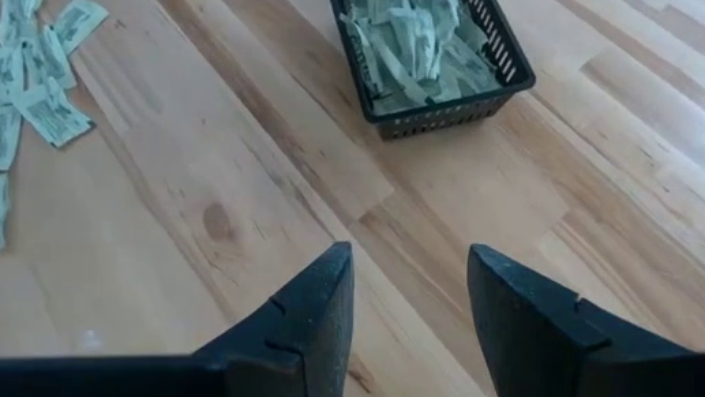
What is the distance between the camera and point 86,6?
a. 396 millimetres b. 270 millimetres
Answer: a
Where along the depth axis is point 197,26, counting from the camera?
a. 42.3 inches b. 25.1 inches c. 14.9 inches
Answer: c
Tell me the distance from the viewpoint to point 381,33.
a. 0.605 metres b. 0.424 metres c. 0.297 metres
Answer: c
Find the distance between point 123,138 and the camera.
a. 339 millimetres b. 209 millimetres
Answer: a
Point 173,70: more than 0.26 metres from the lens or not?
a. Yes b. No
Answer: a
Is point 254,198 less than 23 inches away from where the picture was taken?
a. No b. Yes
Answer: b
